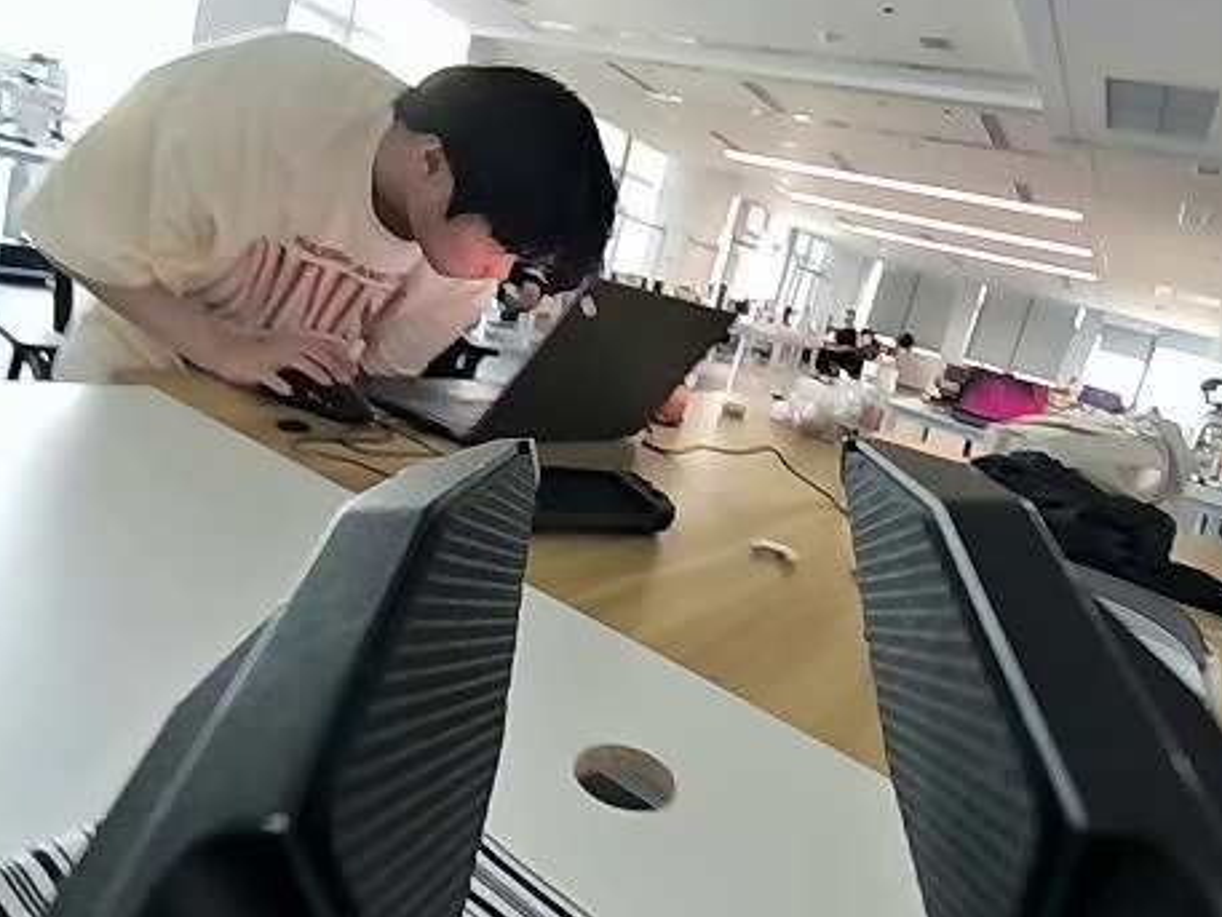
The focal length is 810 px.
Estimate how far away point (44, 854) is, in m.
0.26
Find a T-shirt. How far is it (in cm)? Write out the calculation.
Position in the image: (220, 188)
Endpoints: (235, 321), (328, 40)
Size in the image = √((328 - 235)² + (321 - 40)²) = 296 px
Physical size ≈ 32.6 cm
Distance from the camera = focal length × physical size / size in the image = 810 × 32.6 / 296 = 89.2 cm
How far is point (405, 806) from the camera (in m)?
0.06
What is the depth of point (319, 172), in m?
0.87
